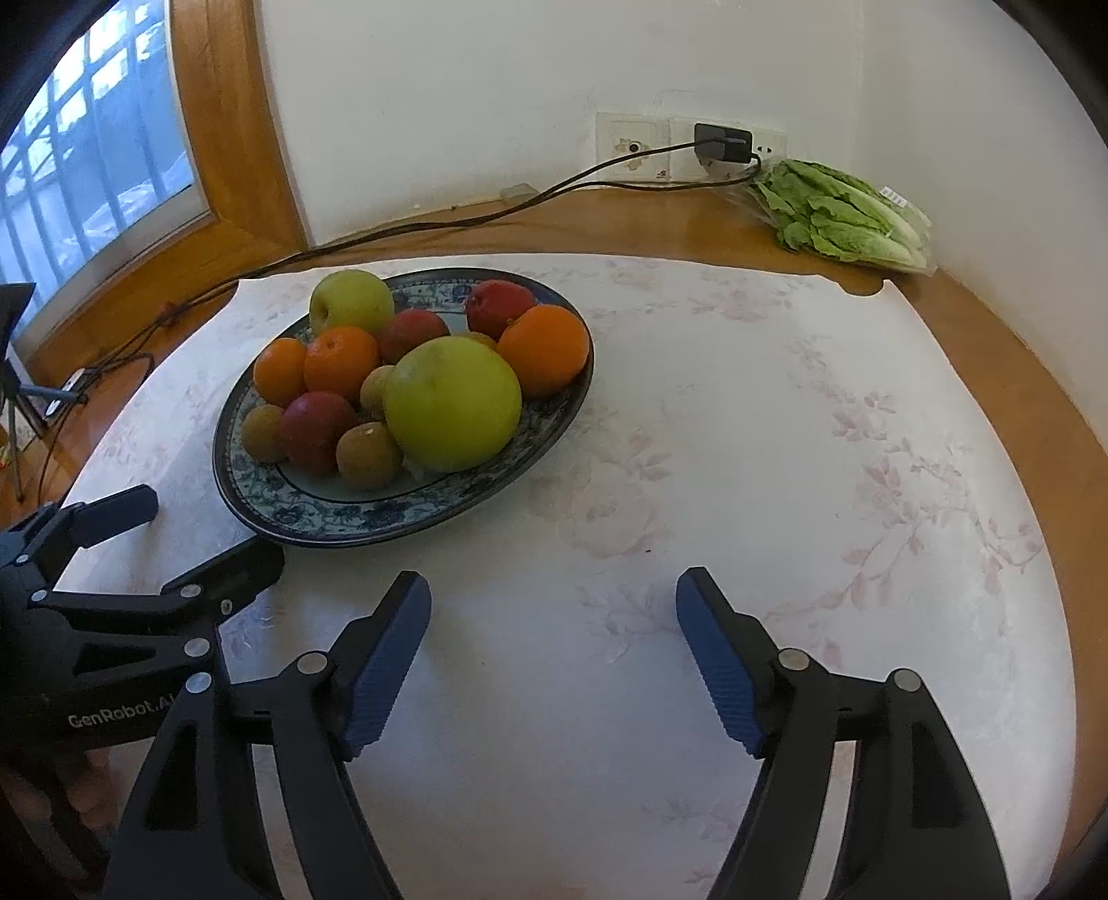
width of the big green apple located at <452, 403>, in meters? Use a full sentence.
The big green apple located at <452, 403> is roughly 0.043 m across.
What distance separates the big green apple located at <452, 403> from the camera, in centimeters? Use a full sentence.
The estimated depth of the big green apple located at <452, 403> from the camera is 12.1 cm.
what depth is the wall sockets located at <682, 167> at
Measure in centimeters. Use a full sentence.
The camera sees the wall sockets located at <682, 167> at a depth of 40.1 cm.
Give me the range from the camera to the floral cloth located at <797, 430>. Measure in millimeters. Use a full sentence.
The range from the camera to the floral cloth located at <797, 430> is 159 mm.
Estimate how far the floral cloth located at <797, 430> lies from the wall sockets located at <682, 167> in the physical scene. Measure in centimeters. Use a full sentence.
The distance from the wall sockets located at <682, 167> to the floral cloth located at <797, 430> is 41.8 cm.
